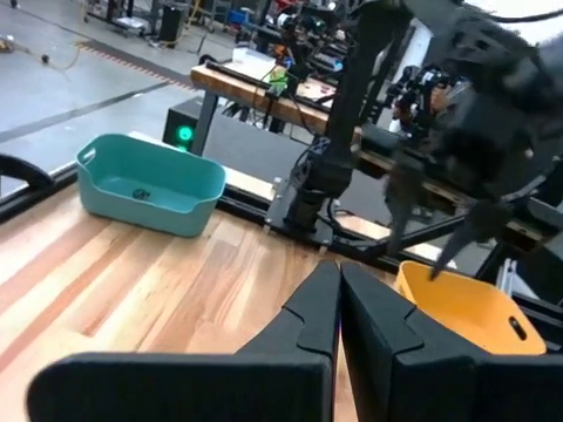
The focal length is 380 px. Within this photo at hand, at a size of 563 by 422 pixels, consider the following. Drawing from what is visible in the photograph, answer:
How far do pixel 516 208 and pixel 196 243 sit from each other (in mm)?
437

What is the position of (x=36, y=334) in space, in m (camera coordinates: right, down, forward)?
(-0.239, 0.121, 0.384)

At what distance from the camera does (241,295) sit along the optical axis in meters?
0.521

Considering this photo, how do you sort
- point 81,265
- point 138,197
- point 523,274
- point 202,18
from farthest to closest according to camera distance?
point 202,18
point 523,274
point 138,197
point 81,265

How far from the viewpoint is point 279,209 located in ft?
2.334

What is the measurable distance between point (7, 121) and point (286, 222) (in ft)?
8.608

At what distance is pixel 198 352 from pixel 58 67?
4.039 meters

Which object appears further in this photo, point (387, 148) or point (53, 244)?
point (53, 244)

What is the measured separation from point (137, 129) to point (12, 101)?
0.829m

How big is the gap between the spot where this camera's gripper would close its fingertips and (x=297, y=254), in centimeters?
54.8

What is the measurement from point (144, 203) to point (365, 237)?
406 mm

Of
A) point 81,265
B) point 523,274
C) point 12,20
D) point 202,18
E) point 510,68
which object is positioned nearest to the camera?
point 510,68

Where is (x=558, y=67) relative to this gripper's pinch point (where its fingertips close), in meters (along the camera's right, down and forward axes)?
(0.206, -0.136, 0.181)

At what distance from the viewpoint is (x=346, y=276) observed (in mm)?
90

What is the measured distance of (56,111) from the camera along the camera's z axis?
9.435 ft

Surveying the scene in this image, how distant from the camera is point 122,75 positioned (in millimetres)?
4073

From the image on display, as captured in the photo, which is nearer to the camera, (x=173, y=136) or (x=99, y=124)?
(x=173, y=136)

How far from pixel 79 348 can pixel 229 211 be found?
356 mm

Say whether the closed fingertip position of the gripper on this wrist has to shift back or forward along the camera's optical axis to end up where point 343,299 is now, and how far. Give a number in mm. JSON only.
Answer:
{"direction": "back", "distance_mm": 24}

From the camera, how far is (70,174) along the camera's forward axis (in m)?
0.614

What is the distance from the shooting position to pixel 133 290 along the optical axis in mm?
471

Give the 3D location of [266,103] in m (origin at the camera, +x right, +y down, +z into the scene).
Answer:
(-0.060, -0.461, 1.643)

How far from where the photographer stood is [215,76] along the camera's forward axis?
5.436ft

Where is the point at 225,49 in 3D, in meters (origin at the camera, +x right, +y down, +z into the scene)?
(-0.783, -2.292, 5.465)

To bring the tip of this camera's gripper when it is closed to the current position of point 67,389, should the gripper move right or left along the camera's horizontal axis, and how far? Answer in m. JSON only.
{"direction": "left", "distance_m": 0.037}

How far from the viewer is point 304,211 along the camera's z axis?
2.201ft

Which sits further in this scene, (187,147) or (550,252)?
(550,252)
